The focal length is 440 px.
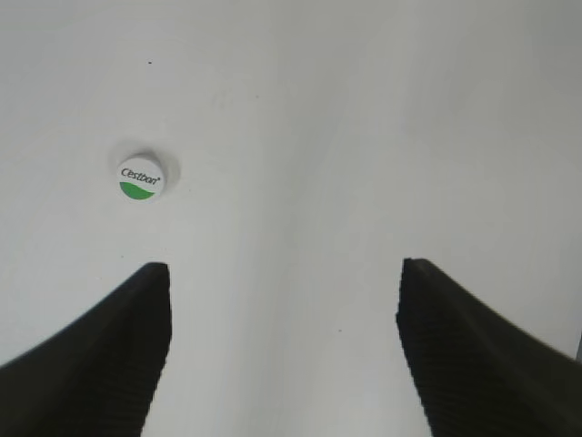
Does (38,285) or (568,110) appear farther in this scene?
(568,110)

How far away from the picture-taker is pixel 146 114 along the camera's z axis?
0.29 m

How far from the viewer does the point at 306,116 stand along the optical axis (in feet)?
1.02

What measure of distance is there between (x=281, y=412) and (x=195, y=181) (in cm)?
19.6

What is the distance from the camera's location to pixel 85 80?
278 millimetres

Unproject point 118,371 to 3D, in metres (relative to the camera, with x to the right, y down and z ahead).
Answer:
(-0.033, 0.032, 0.085)

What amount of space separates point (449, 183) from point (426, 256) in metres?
0.06

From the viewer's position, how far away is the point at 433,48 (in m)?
0.32

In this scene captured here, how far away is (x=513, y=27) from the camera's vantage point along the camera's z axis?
32.8 cm

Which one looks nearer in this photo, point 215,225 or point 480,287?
point 215,225

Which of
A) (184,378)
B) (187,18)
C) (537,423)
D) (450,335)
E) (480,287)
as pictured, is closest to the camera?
(537,423)

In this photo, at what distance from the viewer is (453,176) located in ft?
1.13

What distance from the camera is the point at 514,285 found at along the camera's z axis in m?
0.38

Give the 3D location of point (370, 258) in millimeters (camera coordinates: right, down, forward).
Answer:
(60, 43, 344)

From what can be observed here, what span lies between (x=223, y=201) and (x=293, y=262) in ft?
0.23

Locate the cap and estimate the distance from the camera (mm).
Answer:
(141,178), 289 mm

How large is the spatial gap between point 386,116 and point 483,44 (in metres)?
0.09

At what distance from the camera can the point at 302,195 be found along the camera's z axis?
0.32 m
